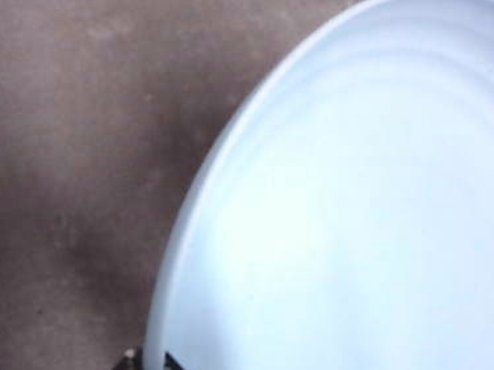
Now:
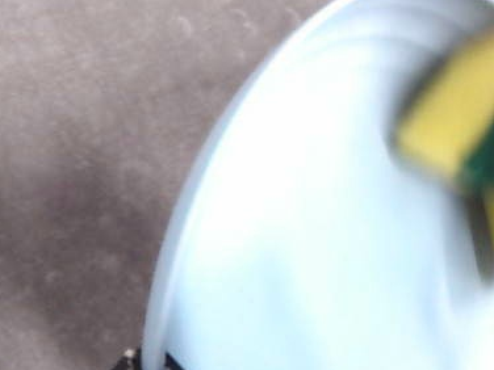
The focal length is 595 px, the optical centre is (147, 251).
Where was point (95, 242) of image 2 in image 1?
hidden
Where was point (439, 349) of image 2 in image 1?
out of view
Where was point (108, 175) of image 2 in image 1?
hidden
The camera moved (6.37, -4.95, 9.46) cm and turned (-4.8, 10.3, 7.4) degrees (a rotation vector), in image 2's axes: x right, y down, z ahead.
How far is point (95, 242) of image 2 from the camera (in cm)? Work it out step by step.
In image 1: hidden, so can't triangulate
Estimated depth ≈ 27.9 cm
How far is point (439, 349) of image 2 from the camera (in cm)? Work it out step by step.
In image 1: out of view, so can't triangulate
Estimated depth ≈ 19.3 cm
